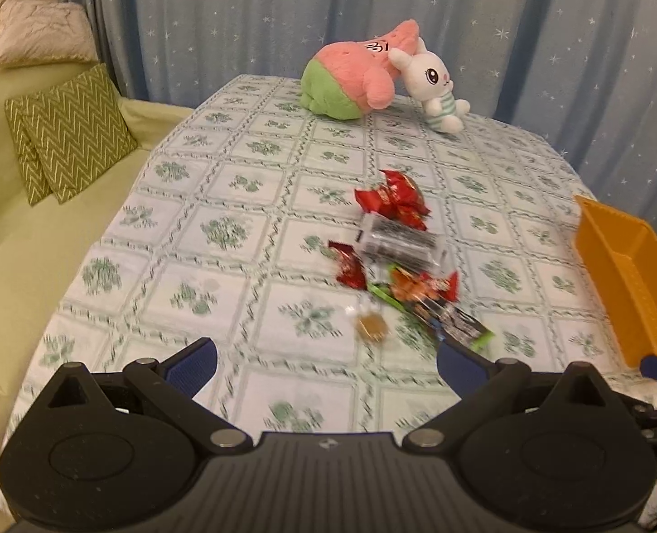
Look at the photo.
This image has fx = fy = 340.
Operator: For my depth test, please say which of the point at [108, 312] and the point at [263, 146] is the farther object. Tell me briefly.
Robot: That's the point at [263, 146].
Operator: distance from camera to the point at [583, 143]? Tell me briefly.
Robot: The camera is 75.0 centimeters from the point at [583, 143].
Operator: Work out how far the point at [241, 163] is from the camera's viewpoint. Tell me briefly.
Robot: 42.7 centimeters or so.
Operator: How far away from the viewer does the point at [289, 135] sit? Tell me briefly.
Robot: Approximately 49.8 centimeters.
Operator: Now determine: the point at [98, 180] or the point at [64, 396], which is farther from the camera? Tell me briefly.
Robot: I'd go with the point at [98, 180].
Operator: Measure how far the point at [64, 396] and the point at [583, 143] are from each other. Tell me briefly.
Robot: That's roughly 115.1 centimeters.
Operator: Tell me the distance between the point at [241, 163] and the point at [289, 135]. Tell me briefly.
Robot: Just about 11.2 centimeters.
